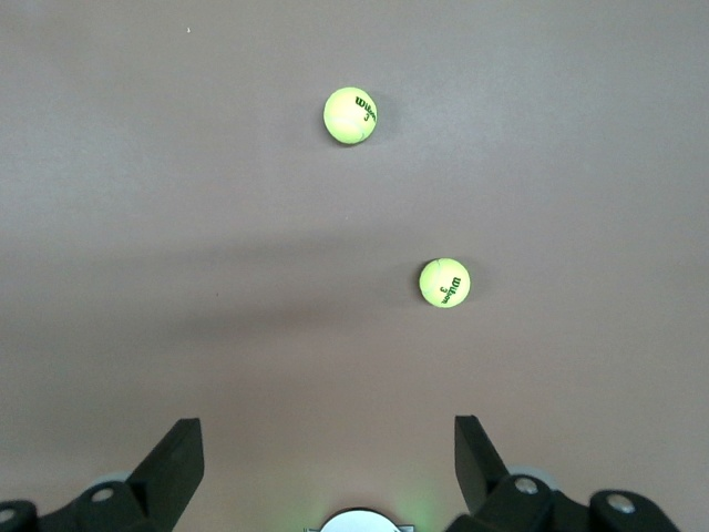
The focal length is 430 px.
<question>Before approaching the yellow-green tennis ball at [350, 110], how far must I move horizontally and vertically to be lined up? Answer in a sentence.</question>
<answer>The gripper is lined up with the yellow-green tennis ball at [350, 110] once it moves 0.2 inches to the right and 8.2 inches up.</answer>
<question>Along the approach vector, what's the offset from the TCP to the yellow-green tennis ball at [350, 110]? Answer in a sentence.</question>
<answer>Measured along the approach axis, the fingertips are short of the yellow-green tennis ball at [350, 110] by 15.1 inches.</answer>
